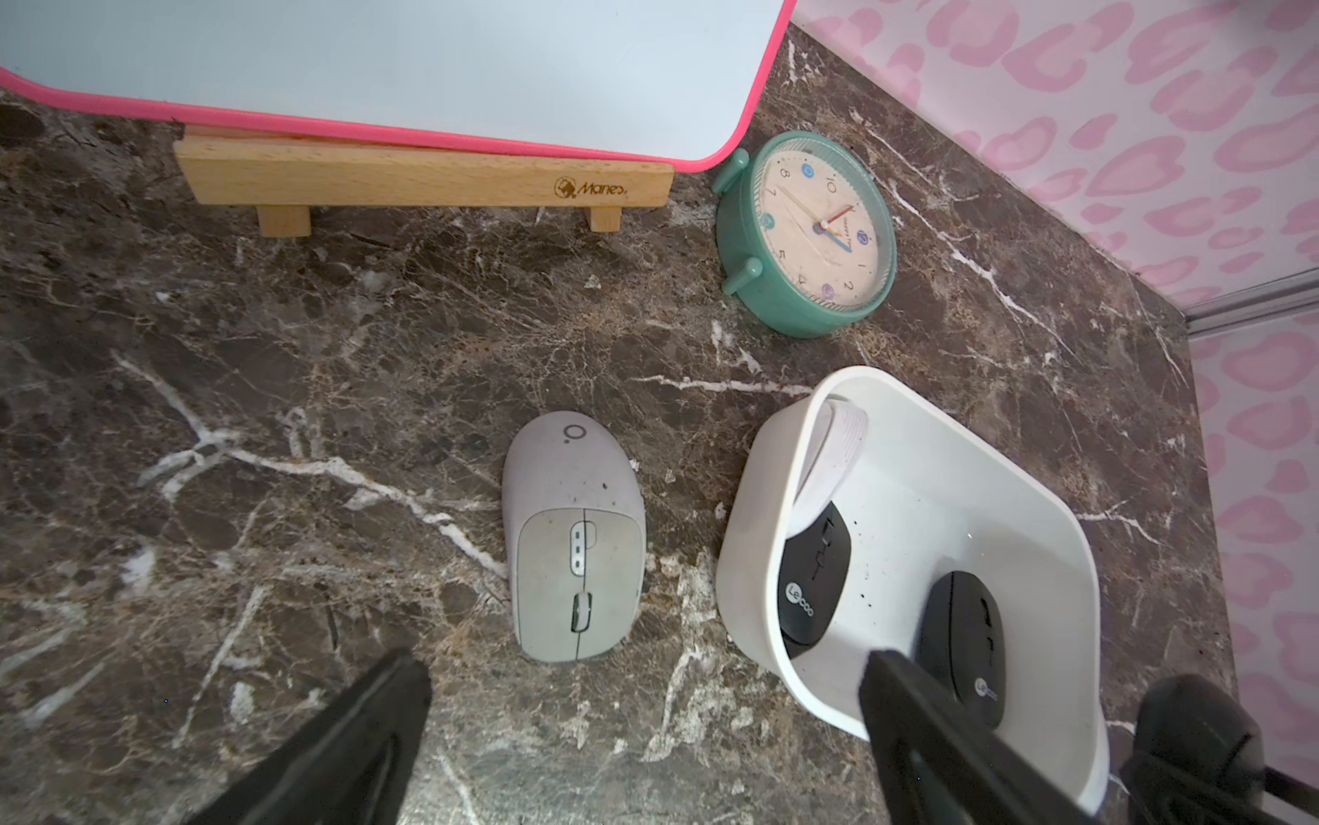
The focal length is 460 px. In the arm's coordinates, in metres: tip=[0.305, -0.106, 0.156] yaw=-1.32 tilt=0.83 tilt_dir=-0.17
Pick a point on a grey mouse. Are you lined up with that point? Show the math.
Grey mouse: pixel (575, 534)
Spot straight below the gripper: (535, 610)
Gap right in the image ≈ 0.014 m
Gap up in the image ≈ 0.029 m
Image right, in the arm's axes = (cos(yaw), sin(yaw)) = (cos(-1.32), sin(-1.32)) = (0.248, -0.969)
Image up, in the arm's axes = (-sin(yaw), cos(yaw)) = (0.969, 0.248)
Move = gap right * image right + gap up * image up = 0.014 * (0.248, -0.969) + 0.029 * (0.969, 0.248) = (0.032, -0.006) m
Goal = tip + move = (0.305, -0.106) + (0.032, -0.006) = (0.337, -0.112) m
Length of the move = sqrt(0.032^2 + (-0.006)^2) = 0.033 m
Lined up (within 0.02 m)? 0.033 >= 0.02, so no
